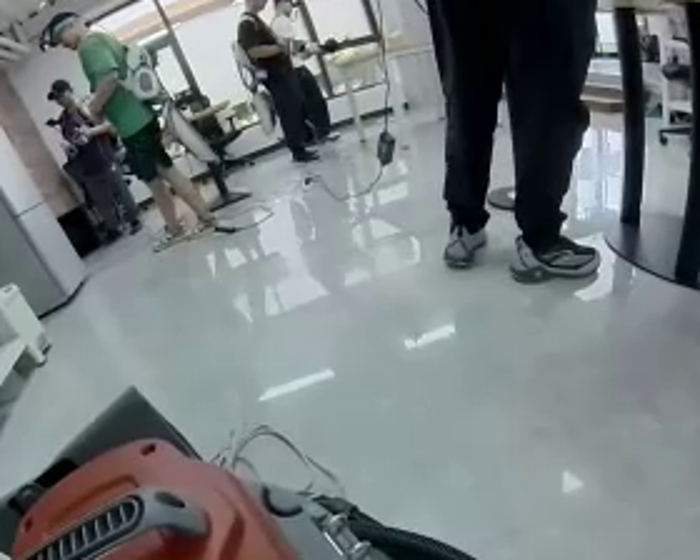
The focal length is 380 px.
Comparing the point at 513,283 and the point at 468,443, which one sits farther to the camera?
the point at 513,283

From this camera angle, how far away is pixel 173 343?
1205 millimetres

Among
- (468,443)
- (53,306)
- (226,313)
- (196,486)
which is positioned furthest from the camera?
(53,306)

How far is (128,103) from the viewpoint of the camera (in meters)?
2.026

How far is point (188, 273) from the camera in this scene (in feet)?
5.953

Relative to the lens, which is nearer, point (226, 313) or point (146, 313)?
point (226, 313)

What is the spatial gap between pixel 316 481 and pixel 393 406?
23.3 centimetres

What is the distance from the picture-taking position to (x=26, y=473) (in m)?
0.719

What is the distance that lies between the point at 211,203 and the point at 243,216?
69.9 centimetres

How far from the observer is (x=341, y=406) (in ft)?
2.603

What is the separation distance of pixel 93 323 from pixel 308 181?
1781 millimetres

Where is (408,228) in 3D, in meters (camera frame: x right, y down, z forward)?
(0.231, -0.202, 1.618)

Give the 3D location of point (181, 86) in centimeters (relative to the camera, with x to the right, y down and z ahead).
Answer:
(-182.3, -246.4, 437.0)

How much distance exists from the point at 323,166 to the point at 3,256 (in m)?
2.384

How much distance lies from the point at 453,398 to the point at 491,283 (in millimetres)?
470

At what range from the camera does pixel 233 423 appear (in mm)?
792

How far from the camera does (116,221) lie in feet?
10.844

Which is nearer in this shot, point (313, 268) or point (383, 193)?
point (313, 268)

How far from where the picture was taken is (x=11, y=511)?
0.695ft

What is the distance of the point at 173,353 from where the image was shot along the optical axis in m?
1.147

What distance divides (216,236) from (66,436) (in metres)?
1.572

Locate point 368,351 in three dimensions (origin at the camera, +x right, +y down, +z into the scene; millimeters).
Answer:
(50, 172, 957)

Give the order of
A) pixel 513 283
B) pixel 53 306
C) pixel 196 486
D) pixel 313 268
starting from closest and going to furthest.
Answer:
pixel 196 486
pixel 513 283
pixel 313 268
pixel 53 306
